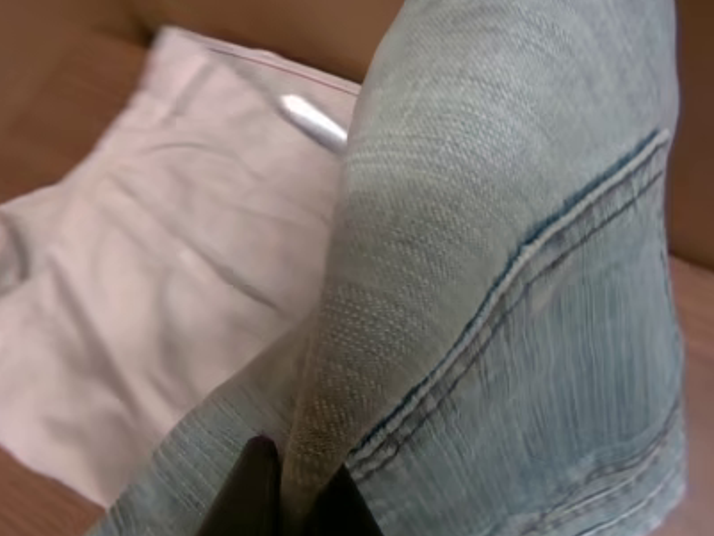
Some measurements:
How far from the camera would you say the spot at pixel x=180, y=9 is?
The spot at pixel x=180, y=9 sits about 43.7 cm away.
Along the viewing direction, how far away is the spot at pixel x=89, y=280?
31.8 cm or so.
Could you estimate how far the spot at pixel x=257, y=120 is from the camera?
Somewhere near 34.8 cm.
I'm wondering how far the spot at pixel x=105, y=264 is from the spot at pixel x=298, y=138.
approx 13.7 cm
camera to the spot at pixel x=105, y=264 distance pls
It's 32.0 cm away.
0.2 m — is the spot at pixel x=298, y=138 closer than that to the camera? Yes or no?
no
